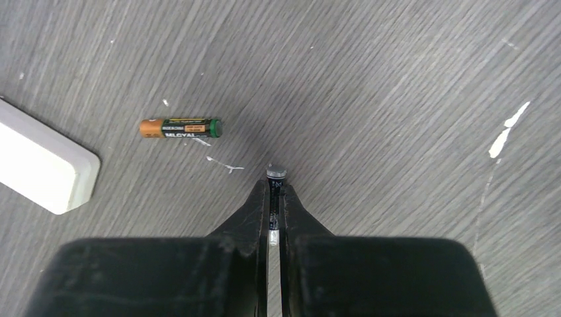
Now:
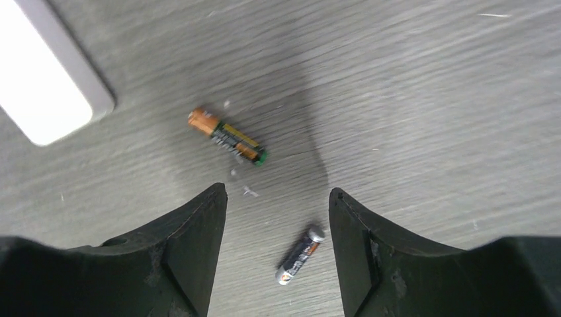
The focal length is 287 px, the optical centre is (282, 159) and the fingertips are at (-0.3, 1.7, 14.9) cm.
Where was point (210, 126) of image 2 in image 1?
[157, 126]
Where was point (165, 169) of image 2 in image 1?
[161, 190]
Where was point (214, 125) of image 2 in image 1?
[160, 124]
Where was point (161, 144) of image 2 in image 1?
[146, 170]
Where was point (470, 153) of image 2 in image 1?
out of view
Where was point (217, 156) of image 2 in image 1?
[188, 152]
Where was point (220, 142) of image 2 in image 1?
[173, 135]
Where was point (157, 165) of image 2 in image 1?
[154, 191]
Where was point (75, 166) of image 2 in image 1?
[109, 226]
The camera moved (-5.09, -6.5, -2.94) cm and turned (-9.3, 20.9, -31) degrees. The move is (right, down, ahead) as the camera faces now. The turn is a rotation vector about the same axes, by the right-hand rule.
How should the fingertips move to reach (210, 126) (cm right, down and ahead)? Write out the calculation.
Match in image 1: (157, 126)
Lens distortion: small
Corrected for the turn = (157, 126) rotated by (9.3, -20.9, 31) degrees = (60, -51)
Parallax in y = -51 - 126 = -177 px
Pixels from centre = -51 - 159 = -210 px
Depth = (focal length × move down - pixels from centre × move ahead) / parallax = (287 × (-6.5) - (-210) × (-2.94)) / (-177) = (-1865.5 - 617.4) / (-177) = -2482.9 / (-177) = 14.0 cm
Right of the camera = (x - centre x) × depth / focal length = (210 - 282) × 14.0 / 287 = -3.5 cm
Down from the camera = (y - centre y) × depth / focal length = (126 - 159) × 14.0 / 287 = -1.6 cm
From the fingertips = (right, down, depth) - fingertips = (-3.5, -1.6, 14.0) - (-0.3, 1.7, 14.9) = (-3.2, -3.3, -0.9) cm
Between the fingers? no
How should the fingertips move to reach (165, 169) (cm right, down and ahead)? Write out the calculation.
Match in image 1: (161, 190)
Lens distortion: small
Corrected for the turn = (161, 190) rotated by (9.3, -20.9, 31) degrees = (25, 27)
Parallax in y = 27 - 169 = -142 px
Pixels from centre = 27 - 159 = -132 px
Depth = (focal length × move down - pixels from centre × move ahead) / parallax = (287 × (-6.5) - (-132) × (-2.94)) / (-142) = (-1865.5 - 388.08) / (-142) = -2253.58 / (-142) = 15.9 cm
Right of the camera = (x - centre x) × depth / focal length = (165 - 282) × 15.9 / 287 = -6.5 cm
Down from the camera = (y - centre y) × depth / focal length = (169 - 159) × 15.9 / 287 = 0.6 cm
From the fingertips = (right, down, depth) - fingertips = (-6.5, 0.6, 15.9) - (-0.3, 1.7, 14.9) = (-6.2, -1.1, 1.0) cm
Between the fingers? no
